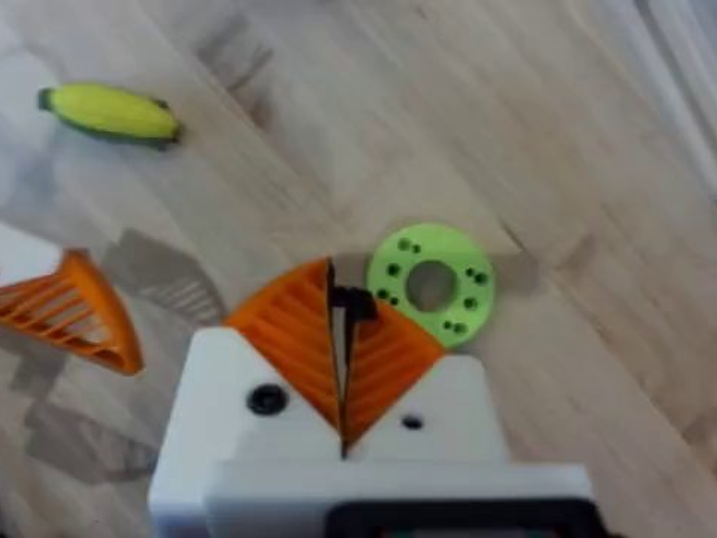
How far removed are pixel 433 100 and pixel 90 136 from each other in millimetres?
250

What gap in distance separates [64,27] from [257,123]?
0.16 m

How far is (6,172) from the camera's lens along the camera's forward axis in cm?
38.3

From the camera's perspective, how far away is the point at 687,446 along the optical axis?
40.4 centimetres

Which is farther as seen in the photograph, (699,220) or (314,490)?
(699,220)

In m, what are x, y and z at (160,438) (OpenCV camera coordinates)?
(-0.144, 0.123, 0.391)

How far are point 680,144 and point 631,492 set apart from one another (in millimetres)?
253

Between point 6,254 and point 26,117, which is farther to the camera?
point 26,117

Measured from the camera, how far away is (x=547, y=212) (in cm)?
40.0

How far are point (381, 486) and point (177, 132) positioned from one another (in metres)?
0.34

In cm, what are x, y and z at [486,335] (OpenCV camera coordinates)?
(9.1, 4.8, 39.8)

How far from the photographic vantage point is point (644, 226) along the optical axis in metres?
0.40

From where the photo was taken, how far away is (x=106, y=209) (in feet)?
1.27

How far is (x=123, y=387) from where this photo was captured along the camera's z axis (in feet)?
1.28

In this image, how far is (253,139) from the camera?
390mm

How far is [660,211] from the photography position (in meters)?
0.40

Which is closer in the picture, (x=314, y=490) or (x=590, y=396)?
(x=314, y=490)
